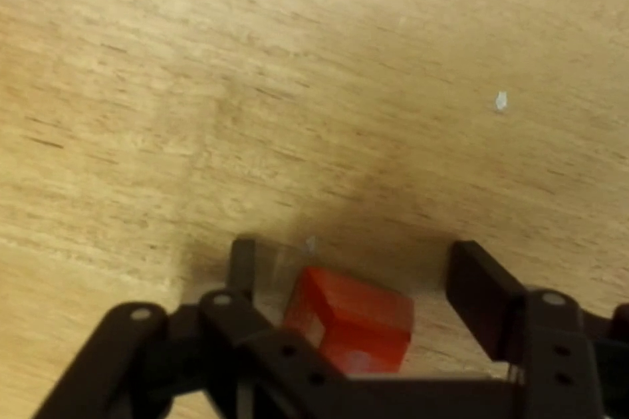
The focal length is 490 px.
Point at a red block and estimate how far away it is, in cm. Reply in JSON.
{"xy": [351, 316], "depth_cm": 14.1}
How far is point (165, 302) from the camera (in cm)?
17.4
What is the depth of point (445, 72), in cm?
14.6
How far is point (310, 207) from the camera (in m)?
0.161
